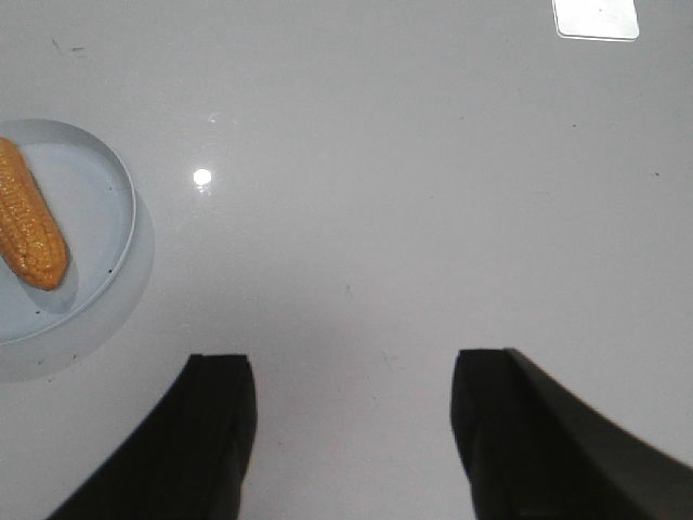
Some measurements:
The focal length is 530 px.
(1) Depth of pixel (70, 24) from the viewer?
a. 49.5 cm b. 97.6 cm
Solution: a. 49.5 cm
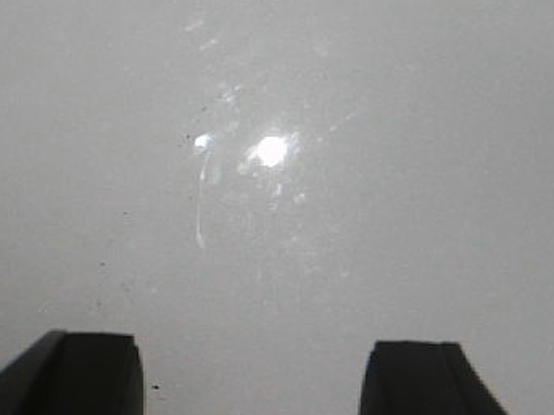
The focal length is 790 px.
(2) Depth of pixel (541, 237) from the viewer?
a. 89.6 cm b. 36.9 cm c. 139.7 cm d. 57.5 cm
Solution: b. 36.9 cm
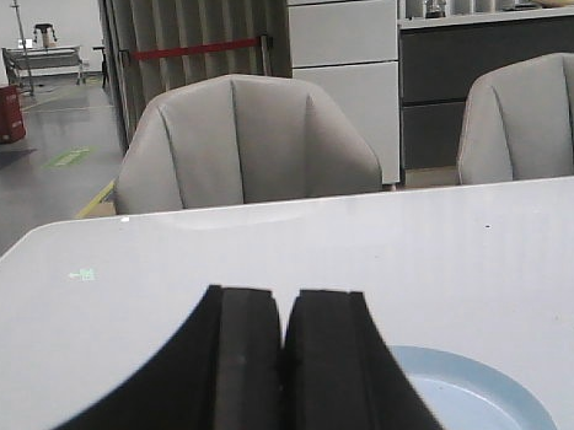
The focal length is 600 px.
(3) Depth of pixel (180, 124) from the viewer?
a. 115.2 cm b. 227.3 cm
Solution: a. 115.2 cm
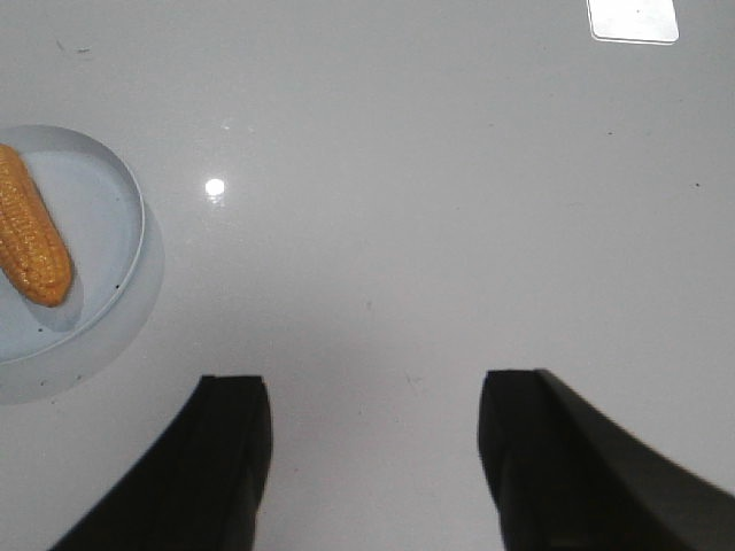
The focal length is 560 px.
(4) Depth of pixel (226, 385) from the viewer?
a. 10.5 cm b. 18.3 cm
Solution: a. 10.5 cm
